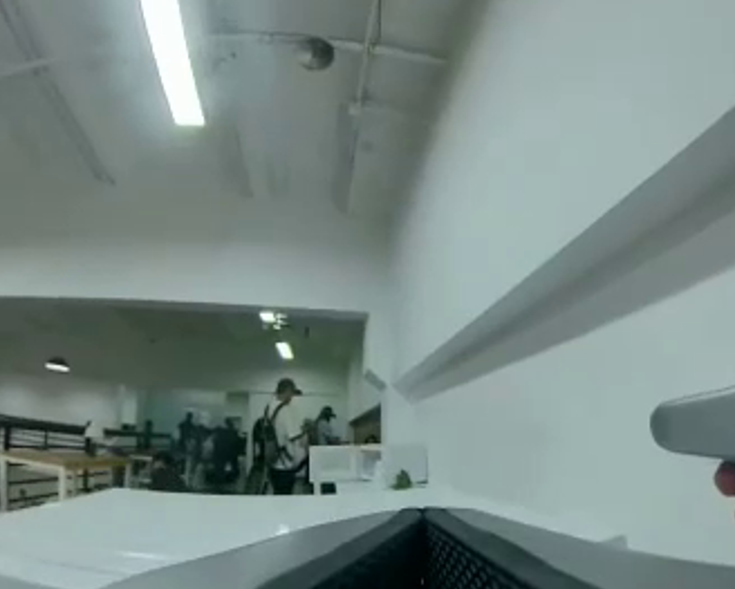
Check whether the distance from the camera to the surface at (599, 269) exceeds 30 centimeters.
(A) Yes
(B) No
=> (A) Yes
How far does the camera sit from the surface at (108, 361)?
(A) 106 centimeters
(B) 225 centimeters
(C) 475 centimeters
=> (C) 475 centimeters
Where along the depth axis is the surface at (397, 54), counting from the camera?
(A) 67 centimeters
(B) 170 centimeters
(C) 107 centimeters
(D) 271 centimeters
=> (B) 170 centimeters
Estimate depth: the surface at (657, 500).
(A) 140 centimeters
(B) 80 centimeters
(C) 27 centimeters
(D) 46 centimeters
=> (D) 46 centimeters
